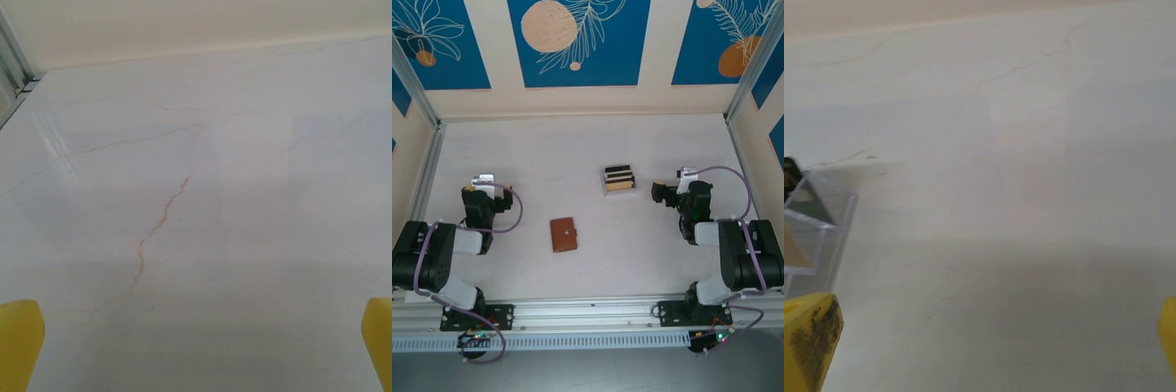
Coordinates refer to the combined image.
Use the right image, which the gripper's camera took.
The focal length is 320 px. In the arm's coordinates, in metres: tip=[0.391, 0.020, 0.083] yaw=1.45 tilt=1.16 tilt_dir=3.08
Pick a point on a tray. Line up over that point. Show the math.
Tray: pixel (810, 222)
Spot straight below the gripper: (1017, 363)
Gap right in the picture ≈ -0.115 m
Gap up in the picture ≈ 0.071 m
Picture right, in the arm's axes = (cos(yaw), sin(yaw)) = (cos(1.45), sin(1.45)) = (0.121, 0.993)
Picture up, in the arm's axes = (-sin(yaw), cos(yaw)) = (-0.993, 0.121)
Move = gap right × picture right + gap up × picture up = -0.115 × (0.121, 0.993) + 0.071 × (-0.993, 0.121) = (-0.084, -0.106) m
Goal = tip + move = (0.391, 0.020) + (-0.084, -0.106) = (0.307, -0.086) m
Length of the move = √((-0.084)² + (-0.106)²) = 0.135 m
Lined up before the move (within 0.02 m)? 0.135 ≥ 0.02, so no
